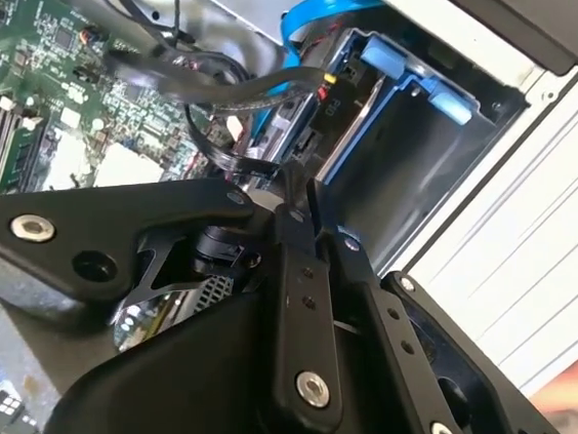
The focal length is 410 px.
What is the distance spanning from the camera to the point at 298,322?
3.12 inches

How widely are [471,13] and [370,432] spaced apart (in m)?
0.127

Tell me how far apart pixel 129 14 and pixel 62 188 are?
0.153 metres

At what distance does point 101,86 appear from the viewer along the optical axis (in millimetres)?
298

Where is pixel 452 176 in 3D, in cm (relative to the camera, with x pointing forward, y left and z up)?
(17.2, -6.9, 1.7)

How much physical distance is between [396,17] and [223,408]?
142 mm

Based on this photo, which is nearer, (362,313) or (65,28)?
(362,313)

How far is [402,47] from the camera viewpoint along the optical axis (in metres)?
0.149

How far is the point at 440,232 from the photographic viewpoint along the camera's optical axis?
0.554ft

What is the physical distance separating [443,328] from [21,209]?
0.099 m

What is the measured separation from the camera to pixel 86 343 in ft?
0.228

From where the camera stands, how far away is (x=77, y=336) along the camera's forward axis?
6.9 cm

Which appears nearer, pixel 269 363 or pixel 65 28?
pixel 269 363

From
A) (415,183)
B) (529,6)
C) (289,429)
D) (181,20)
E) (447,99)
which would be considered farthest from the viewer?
(181,20)

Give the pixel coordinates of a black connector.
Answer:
(329, 92)

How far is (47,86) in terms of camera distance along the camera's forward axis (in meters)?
0.302

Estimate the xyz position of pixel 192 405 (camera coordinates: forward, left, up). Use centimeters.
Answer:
(6.3, 1.5, -2.9)

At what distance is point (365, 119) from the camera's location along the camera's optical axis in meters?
0.170

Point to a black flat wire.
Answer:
(205, 89)
